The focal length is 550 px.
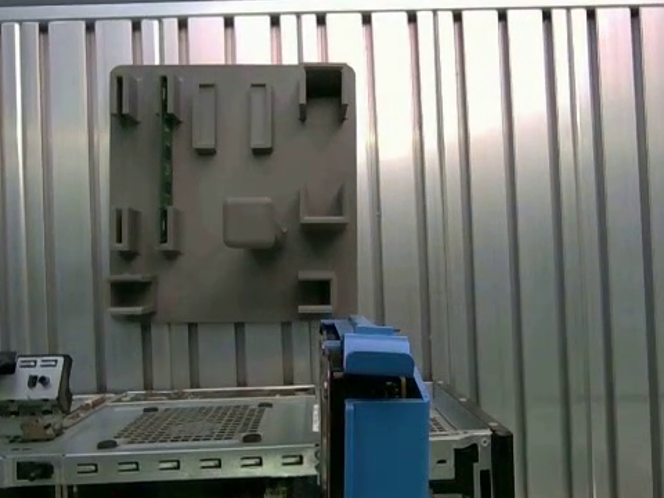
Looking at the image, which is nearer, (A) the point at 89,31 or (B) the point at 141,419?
(B) the point at 141,419

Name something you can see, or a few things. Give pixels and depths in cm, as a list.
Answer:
- disk (383, 439): 11.6 cm

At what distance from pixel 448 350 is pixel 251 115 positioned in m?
0.258

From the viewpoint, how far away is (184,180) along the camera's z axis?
45.8 centimetres

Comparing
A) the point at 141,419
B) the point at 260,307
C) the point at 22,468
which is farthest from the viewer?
the point at 260,307

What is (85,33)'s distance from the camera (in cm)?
47.2

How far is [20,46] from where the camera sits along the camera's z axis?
0.470m

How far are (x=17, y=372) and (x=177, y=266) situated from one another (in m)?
0.155

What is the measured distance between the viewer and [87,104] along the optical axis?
1.537 feet

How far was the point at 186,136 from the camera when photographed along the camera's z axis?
0.460m

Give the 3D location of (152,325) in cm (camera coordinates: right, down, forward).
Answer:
(-15.1, 6.5, 45.8)

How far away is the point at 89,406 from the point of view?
1.296ft

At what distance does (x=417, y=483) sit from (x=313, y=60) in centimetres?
42.0

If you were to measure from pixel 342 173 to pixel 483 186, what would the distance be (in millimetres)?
123

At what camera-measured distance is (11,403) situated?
325mm

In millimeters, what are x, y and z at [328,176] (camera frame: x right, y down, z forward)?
(-3, -60, 464)

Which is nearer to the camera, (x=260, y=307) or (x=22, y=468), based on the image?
(x=22, y=468)

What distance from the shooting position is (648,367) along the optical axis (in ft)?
1.537
